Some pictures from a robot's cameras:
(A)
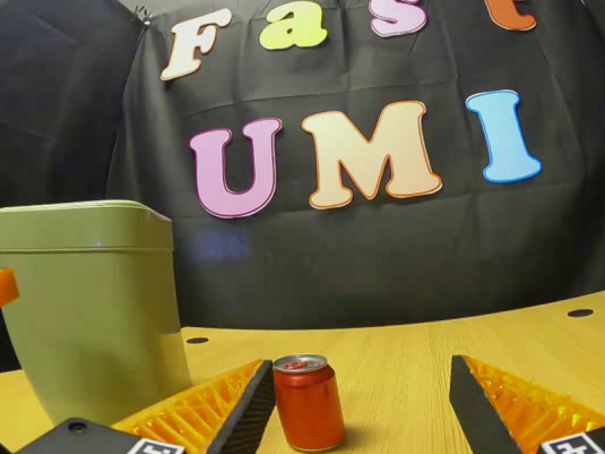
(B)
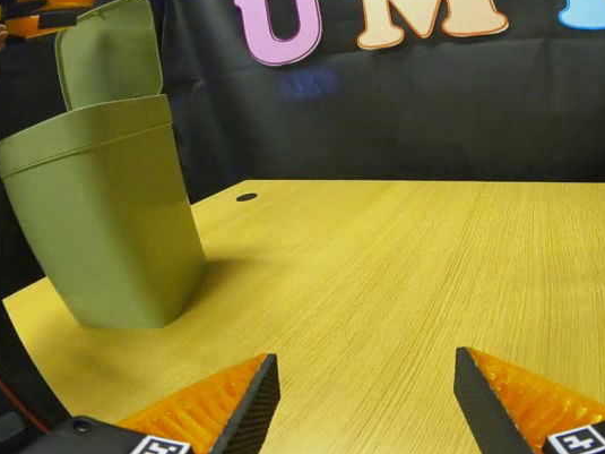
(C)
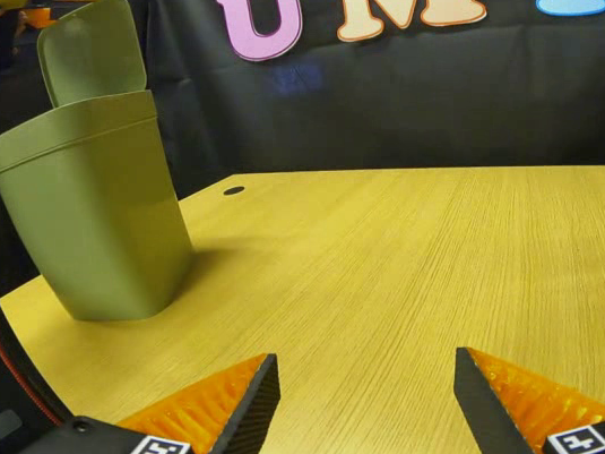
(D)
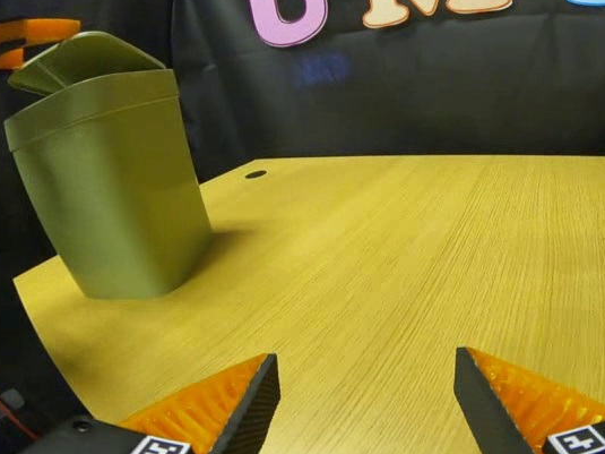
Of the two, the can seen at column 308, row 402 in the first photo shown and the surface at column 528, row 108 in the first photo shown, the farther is the surface at column 528, row 108 in the first photo shown.
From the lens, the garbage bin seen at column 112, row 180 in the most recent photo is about 37.3 centimeters away.
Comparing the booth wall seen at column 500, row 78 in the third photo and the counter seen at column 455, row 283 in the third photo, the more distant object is the booth wall.
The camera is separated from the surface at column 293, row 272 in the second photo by 51.1 centimeters.
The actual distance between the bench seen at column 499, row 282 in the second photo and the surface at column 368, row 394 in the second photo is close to 21.6 centimeters.
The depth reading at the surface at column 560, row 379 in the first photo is 35.9 centimeters.
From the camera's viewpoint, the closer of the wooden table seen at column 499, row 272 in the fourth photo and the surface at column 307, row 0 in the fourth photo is the wooden table seen at column 499, row 272 in the fourth photo.
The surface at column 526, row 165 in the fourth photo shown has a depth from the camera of 59.0 centimeters.
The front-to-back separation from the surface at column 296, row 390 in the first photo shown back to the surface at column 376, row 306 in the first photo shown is 58.6 centimeters.
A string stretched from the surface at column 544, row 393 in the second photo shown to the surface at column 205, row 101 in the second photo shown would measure 118.6 centimeters.
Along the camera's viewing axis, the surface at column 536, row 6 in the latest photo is 52.4 centimeters out.
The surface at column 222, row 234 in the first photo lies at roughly 102.1 centimeters from the camera.
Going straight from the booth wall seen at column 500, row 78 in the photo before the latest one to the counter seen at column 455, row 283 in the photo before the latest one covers 57.0 centimeters.
